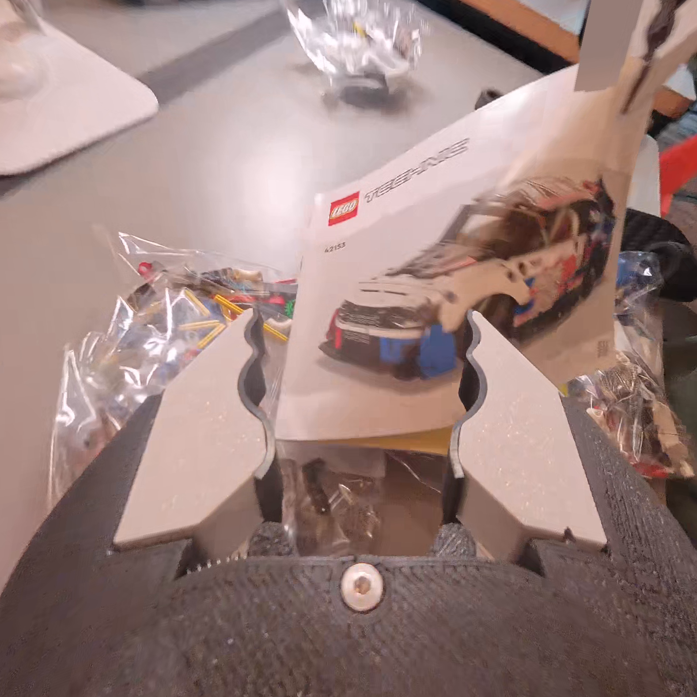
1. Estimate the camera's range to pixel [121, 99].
13.2 in
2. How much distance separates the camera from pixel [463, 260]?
7.7 in
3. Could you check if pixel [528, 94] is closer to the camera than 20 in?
yes
